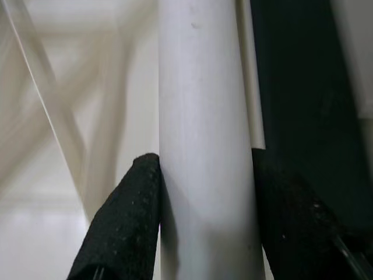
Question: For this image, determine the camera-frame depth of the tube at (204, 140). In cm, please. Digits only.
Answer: 7.9

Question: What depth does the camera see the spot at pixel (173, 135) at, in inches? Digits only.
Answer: 3.3

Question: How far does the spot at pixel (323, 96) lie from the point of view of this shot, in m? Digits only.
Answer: 0.197

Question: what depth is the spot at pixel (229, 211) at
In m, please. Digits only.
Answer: 0.074

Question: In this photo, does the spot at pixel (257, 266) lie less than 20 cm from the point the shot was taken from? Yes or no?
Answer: yes

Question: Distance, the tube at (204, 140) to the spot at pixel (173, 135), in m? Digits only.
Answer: 0.011

